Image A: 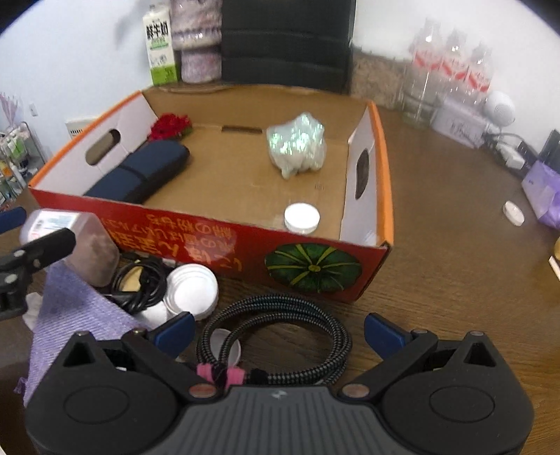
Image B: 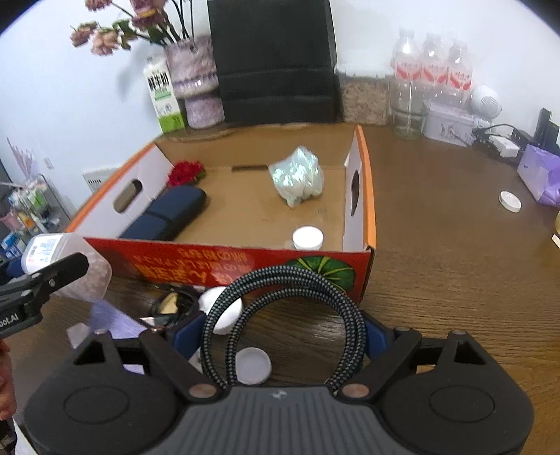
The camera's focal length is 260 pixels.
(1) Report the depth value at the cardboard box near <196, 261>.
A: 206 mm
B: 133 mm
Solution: A
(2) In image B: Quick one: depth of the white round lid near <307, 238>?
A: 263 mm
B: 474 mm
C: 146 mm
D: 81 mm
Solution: A
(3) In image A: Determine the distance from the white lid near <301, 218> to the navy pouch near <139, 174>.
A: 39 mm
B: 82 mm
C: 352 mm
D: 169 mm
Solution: D
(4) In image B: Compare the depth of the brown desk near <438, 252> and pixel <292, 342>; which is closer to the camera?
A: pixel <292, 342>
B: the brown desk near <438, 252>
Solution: A
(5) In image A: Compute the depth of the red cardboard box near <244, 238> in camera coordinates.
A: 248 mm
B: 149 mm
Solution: B
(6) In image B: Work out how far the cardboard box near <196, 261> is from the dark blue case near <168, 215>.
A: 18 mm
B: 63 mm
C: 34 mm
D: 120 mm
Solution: D
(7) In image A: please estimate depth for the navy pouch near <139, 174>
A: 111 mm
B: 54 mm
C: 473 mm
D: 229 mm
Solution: D
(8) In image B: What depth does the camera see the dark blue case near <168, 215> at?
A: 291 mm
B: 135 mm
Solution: A
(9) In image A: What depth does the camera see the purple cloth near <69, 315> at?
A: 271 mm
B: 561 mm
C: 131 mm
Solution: C
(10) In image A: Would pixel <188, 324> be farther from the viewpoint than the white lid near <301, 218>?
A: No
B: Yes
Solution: A
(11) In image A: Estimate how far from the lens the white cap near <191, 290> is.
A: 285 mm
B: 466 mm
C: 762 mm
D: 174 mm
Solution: D
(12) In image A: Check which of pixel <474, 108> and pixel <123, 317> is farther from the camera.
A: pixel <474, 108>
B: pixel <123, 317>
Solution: A
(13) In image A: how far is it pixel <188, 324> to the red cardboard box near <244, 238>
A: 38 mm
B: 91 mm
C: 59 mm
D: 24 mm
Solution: C
